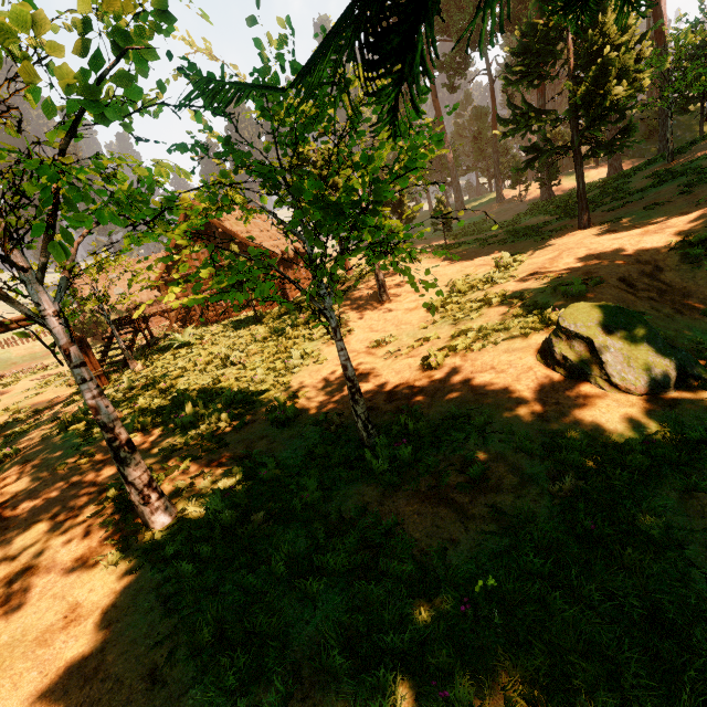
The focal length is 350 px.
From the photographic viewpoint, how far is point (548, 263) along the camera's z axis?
1110 cm

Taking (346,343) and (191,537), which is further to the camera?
(346,343)

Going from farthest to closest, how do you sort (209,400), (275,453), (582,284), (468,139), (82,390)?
(468,139)
(209,400)
(582,284)
(275,453)
(82,390)

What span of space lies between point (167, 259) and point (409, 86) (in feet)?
10.7

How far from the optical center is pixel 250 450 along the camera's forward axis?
6707 millimetres

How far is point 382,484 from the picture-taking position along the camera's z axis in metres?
4.63

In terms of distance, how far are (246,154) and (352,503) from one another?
14.4ft

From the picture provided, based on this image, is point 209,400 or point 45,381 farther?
point 45,381

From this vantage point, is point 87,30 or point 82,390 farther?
point 82,390

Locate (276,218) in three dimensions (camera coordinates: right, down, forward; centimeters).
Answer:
(-109, -193, 504)

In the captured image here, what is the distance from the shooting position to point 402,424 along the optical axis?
18.2 ft

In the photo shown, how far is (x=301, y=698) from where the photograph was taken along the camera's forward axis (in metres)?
2.69

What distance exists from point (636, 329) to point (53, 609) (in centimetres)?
866

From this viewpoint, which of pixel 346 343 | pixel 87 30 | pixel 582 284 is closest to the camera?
pixel 87 30

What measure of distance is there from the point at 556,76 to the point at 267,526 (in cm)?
1539

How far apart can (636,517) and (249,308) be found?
939 inches

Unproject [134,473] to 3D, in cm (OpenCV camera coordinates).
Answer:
(-302, 165, 487)

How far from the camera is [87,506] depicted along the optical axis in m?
6.19

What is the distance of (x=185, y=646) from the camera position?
324cm

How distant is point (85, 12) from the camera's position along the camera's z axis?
2721mm

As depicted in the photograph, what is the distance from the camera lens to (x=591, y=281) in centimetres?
818

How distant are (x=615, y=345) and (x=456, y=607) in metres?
4.47

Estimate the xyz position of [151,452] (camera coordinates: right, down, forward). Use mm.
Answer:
(-4326, 2122, 7586)
